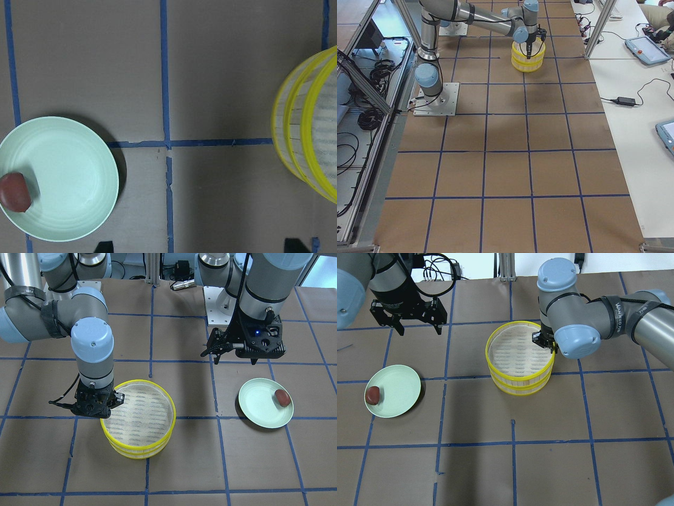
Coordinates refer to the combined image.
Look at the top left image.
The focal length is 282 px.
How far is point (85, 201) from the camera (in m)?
0.468
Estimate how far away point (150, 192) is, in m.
0.468
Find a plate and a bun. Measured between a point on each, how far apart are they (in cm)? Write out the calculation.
Plate: at (71, 182), depth ≈ 46.4 cm
Bun: at (14, 191), depth ≈ 43.0 cm
Offset across the image ≈ 7.5 cm
Depth offset = 46.4 - 43.0 = 3.4 cm
Total distance = √(offset across the image² + depth offset²) = √(7.5² + 3.4²) = 8.2 cm
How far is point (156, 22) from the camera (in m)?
0.434
